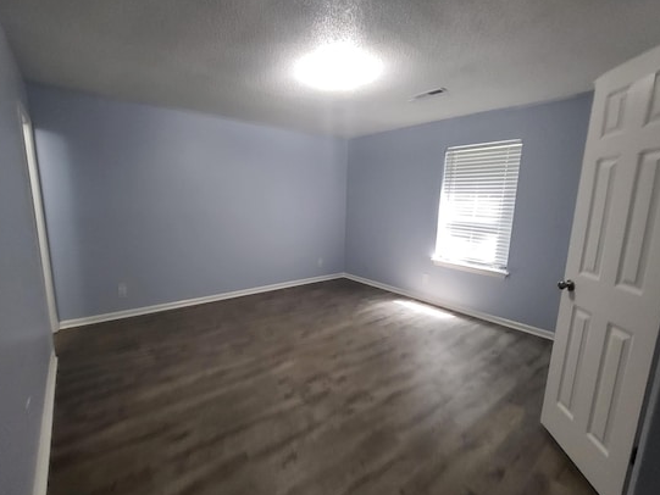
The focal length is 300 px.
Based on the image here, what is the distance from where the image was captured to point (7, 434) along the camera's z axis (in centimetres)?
95

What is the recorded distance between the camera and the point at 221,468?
1478mm

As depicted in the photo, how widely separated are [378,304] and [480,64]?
2.79m

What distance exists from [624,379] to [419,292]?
291 centimetres

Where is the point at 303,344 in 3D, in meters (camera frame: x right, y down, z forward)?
(-0.27, 0.93, 2.84)

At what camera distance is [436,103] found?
3.14 metres

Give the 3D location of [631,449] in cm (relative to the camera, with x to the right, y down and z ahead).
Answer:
(127, 86, 133)

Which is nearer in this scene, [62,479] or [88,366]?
[62,479]

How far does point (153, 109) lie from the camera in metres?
3.24

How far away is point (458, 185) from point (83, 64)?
3.82 m

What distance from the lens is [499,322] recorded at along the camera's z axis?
138 inches

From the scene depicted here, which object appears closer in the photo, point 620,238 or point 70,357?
point 620,238

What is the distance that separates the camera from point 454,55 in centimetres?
210

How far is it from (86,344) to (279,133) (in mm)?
3394

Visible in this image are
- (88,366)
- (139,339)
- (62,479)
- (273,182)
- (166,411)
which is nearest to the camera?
(62,479)

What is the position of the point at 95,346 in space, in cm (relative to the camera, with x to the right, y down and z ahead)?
(-214, 91, 259)

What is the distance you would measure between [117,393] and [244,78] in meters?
2.58

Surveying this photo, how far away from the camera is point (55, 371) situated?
85.2 inches

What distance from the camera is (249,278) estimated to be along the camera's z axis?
4.28m

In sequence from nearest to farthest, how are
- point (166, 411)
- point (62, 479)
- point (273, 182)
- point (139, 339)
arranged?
1. point (62, 479)
2. point (166, 411)
3. point (139, 339)
4. point (273, 182)

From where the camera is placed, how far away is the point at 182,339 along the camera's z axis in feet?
9.25

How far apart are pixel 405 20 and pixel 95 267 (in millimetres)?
3517

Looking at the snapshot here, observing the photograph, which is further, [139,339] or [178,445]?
[139,339]
